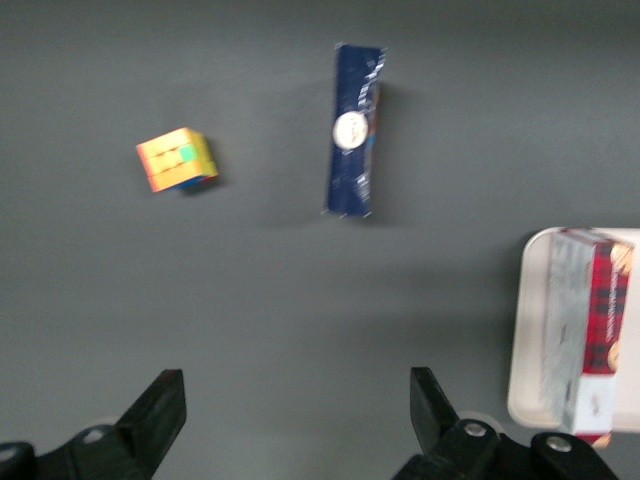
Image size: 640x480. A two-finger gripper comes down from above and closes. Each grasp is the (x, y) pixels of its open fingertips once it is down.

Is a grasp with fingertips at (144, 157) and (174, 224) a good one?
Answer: No

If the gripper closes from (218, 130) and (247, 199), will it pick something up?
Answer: No

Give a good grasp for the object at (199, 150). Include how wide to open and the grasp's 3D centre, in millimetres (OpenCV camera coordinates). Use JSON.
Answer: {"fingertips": [[160, 132], [193, 194]], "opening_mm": 80, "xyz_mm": [-172, -97, 458]}

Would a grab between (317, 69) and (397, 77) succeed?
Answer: No

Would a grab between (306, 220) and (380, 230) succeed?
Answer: No

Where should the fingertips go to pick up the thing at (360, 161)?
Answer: [[322, 134], [380, 138]]

